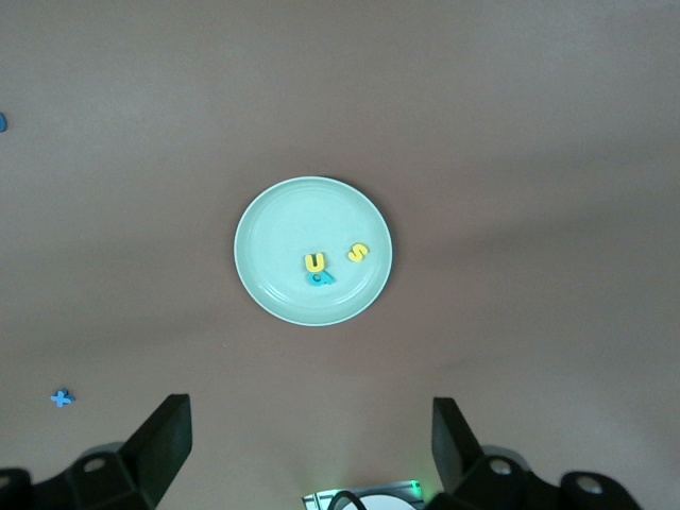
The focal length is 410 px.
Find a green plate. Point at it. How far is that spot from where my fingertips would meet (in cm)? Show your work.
Where the fingertips would meet: pixel (315, 406), depth ≈ 16.4 cm
Green plate: pixel (313, 250), depth ≈ 53.4 cm
Forward = object depth - fingertip depth = 53.4 - 16.4 = 37.0 cm
Right of the fingertips ≈ -2.6 cm
Down from the fingertips ≈ -6.8 cm
Straight-line distance = √(forward² + right² + down²) = √(37.0² + (-2.6)² + (-6.8)²) = 37.7 cm
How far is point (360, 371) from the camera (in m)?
0.598
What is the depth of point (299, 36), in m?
0.454
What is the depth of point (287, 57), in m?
0.462
